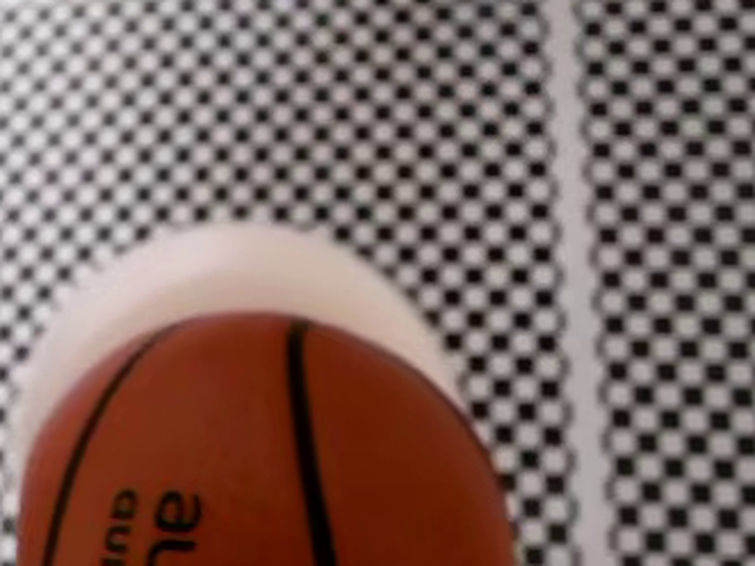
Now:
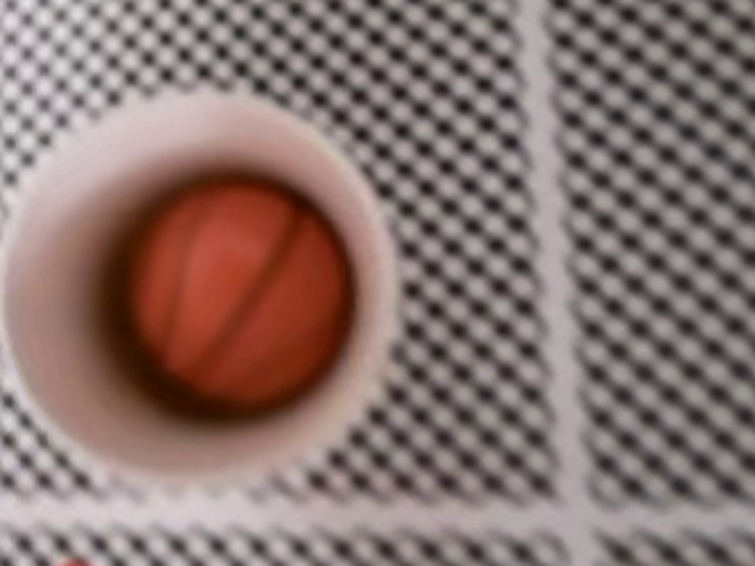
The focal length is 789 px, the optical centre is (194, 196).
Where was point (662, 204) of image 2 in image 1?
[700, 333]
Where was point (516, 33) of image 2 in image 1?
[551, 138]
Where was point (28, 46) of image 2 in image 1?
[37, 115]
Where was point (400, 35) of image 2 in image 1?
[429, 131]
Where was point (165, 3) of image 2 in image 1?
[185, 80]
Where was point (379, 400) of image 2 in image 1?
hidden
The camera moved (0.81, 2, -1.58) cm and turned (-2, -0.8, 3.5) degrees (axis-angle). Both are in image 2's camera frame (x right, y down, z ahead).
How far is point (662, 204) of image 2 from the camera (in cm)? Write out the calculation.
Same point in image 1: (700, 333)
Lens distortion: small
Without the rotation = (700, 333) rotated by (2, 0.8, -3.5) degrees = (720, 274)
Parallax in y = 274 - 204 = 70 px
Pixels from centre = 274 - 196 = 78 px
Depth = (focal length * move down - pixels from centre * move ahead) / parallax = (789 * 2 - 78 * (-1.58)) / 70 = (1578 - (-123.24)) / 70 = 1701.24 / 70 = 24.3 cm
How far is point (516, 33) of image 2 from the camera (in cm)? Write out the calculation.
Same point in image 1: (551, 138)
Lens distortion: small
Without the rotation = (551, 138) rotated by (2, 0.8, -3.5) degrees = (561, 87)
Parallax in y = 87 - 33 = 54 px
Pixels from centre = 87 - 196 = -109 px
Depth = (focal length * move down - pixels from centre * move ahead) / parallax = (789 * 2 - (-109) * (-1.58)) / 54 = (1578 - 172.22) / 54 = 1405.78 / 54 = 26.0 cm
